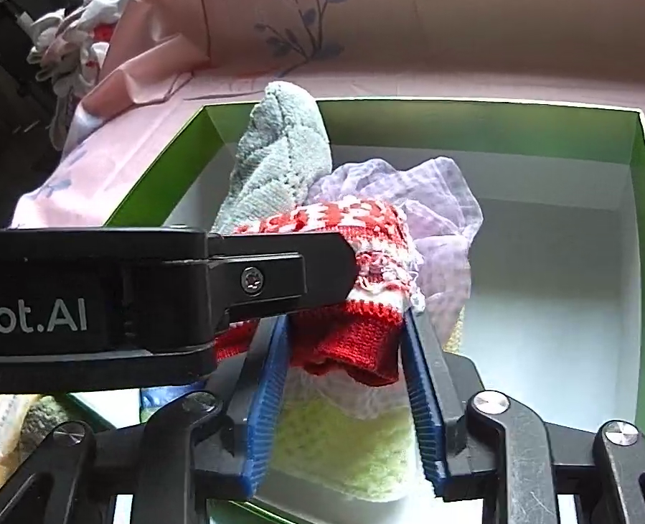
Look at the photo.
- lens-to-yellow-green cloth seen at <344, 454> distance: 0.165 m.
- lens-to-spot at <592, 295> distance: 0.195 m.
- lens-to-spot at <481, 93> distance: 0.323 m.
